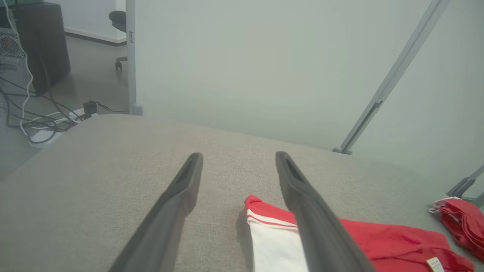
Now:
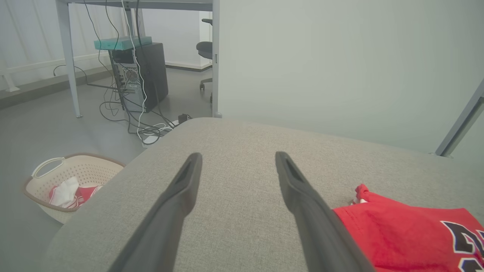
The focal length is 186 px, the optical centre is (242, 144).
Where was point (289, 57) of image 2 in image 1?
[219, 49]
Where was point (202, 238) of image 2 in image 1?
out of view
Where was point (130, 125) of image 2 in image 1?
[10, 116]
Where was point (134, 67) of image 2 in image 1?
[12, 33]
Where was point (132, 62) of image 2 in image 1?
[9, 26]
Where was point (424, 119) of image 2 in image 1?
[334, 119]
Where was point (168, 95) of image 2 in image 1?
[71, 73]
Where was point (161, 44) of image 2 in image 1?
[58, 6]
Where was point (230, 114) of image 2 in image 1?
[152, 106]
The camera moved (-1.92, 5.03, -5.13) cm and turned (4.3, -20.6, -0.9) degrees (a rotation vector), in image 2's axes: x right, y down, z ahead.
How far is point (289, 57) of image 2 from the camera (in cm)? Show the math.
Same point in image 1: (219, 49)
Lens distortion: small
With the camera's turn undone = (219, 49) rotated by (-4.3, 20.6, 0.9) degrees = (288, 64)
Shift in y = 64 − 57 = 7 px, too small to triangulate
Depth by eye ≈ 74.9 cm
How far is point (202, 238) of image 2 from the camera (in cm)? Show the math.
Same point in image 1: out of view, so can't triangulate
Depth by eye ≈ 24.6 cm
